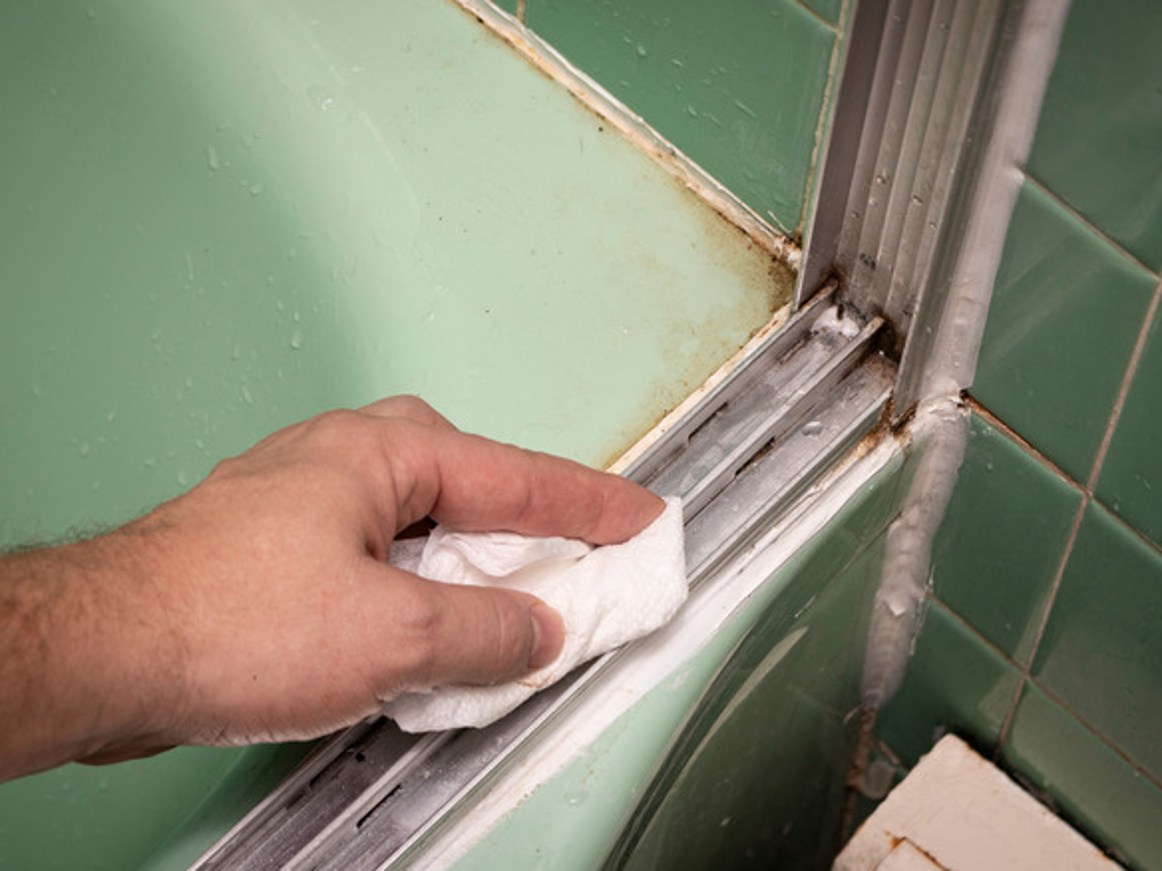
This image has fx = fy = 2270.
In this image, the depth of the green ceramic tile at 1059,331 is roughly 808 mm.
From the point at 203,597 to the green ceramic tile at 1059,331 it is 314 mm.
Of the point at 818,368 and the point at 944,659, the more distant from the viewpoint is the point at 944,659.
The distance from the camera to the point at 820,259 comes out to 873 mm.
